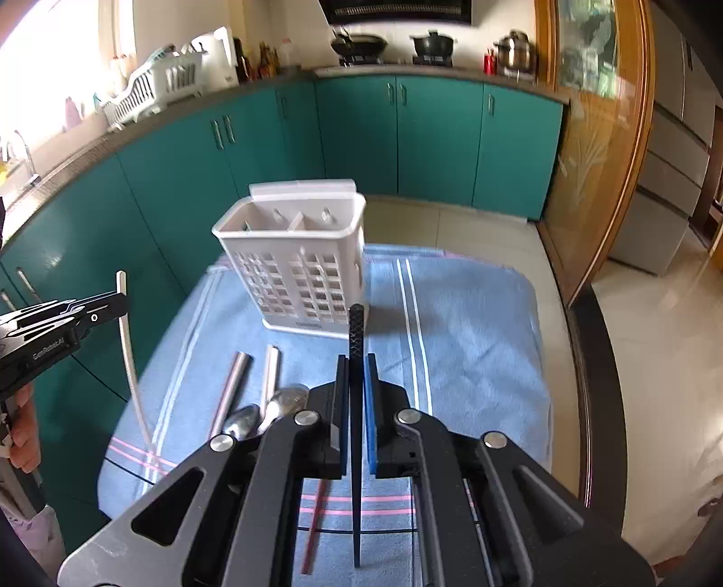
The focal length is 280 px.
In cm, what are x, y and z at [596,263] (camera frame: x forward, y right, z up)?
(77.9, 92.5, 11.5)

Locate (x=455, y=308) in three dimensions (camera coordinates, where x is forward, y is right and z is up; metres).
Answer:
(0.353, 0.128, -0.021)

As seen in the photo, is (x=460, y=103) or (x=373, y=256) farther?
(x=460, y=103)

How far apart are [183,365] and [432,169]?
56.30 inches

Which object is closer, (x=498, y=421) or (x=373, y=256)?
(x=498, y=421)

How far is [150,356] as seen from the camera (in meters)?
0.607

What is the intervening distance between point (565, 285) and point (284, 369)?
1.228 m

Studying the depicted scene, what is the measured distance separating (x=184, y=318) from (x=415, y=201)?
1417 millimetres

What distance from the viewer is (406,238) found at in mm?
1311

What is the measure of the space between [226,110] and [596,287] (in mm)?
1744

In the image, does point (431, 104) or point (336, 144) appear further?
point (336, 144)

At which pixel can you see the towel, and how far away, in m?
(475, 339), 0.319 m

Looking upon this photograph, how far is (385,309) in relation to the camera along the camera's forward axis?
0.368 m

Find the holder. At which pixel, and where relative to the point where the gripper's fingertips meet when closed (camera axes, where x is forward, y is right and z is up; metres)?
(294, 271), offset (0.144, -0.065, 0.058)

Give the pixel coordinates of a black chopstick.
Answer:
(356, 330)

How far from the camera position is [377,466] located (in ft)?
0.206

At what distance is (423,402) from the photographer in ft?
0.905

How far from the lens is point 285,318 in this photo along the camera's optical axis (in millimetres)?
341

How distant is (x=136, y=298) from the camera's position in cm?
54.9

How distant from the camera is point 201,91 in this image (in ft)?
2.104

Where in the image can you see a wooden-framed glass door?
(597, 158)
